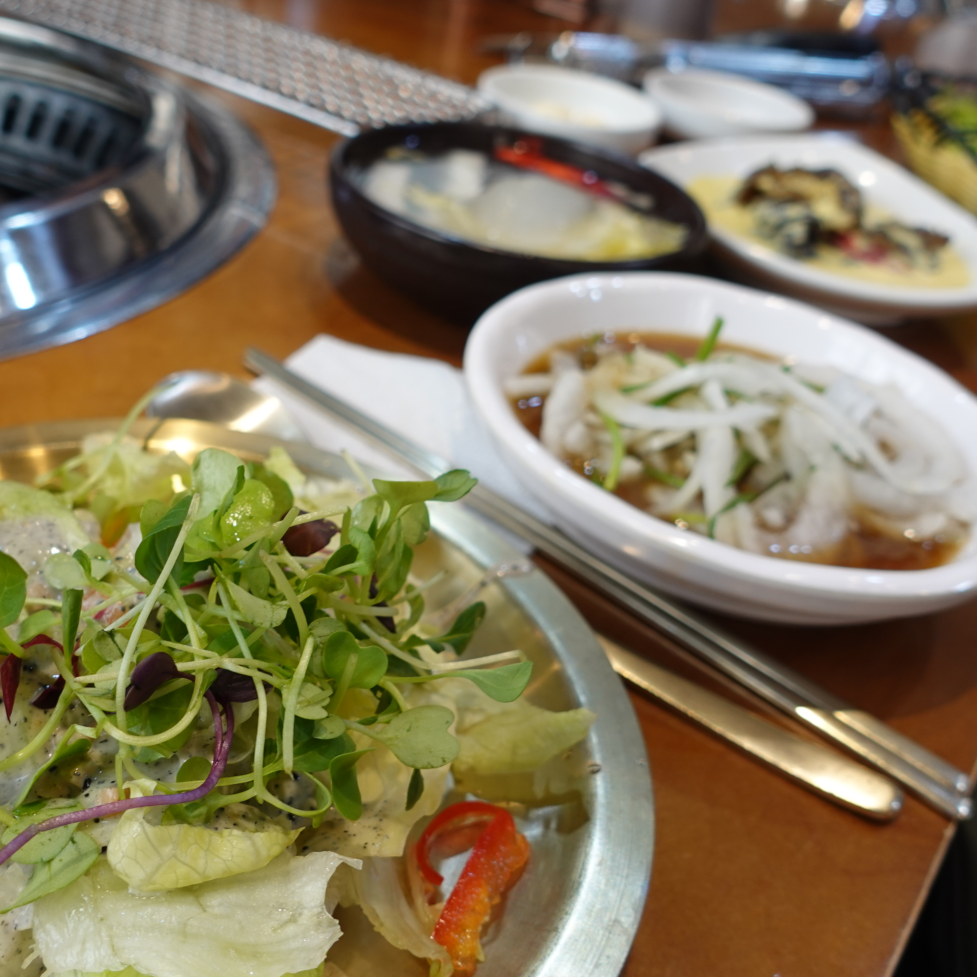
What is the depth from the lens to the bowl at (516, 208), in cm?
44.5
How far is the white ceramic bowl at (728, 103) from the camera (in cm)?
59.1
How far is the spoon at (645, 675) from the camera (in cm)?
32.1
